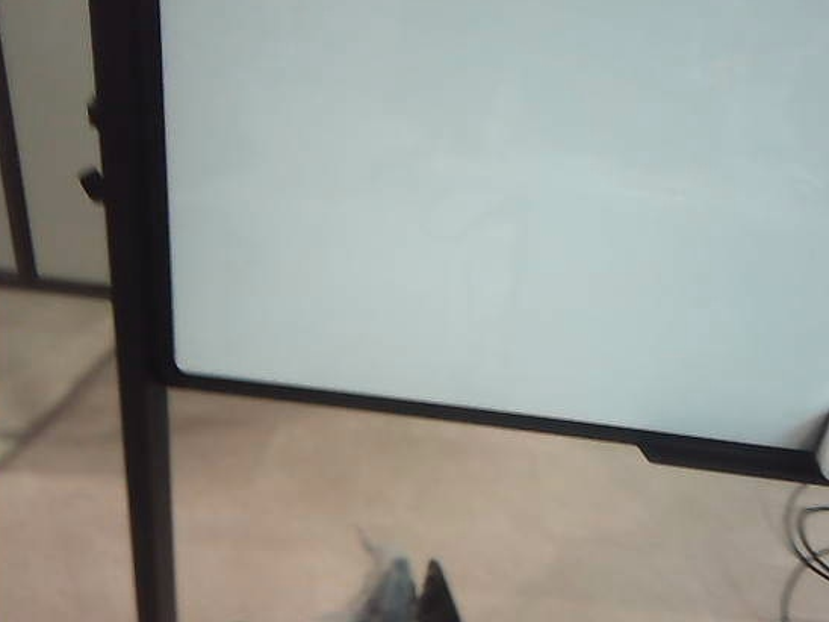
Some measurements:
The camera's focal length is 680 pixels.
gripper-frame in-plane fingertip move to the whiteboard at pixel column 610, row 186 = 0.095 metres to the right, then 0.076 metres down
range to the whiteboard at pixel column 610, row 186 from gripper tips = 0.411 metres
